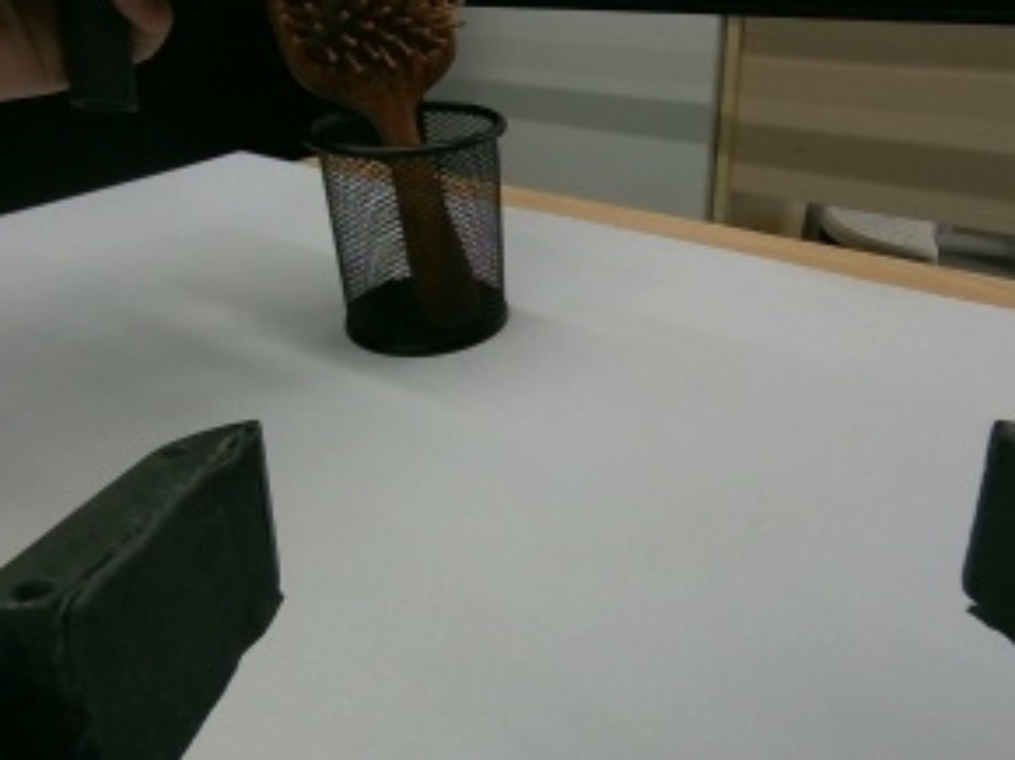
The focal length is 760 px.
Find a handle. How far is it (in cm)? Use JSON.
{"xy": [92, 22], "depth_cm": 29.8}
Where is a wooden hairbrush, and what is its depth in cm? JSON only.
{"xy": [365, 33], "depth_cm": 32.6}
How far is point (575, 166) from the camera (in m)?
1.690
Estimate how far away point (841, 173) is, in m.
1.417
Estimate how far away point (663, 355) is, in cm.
35.5
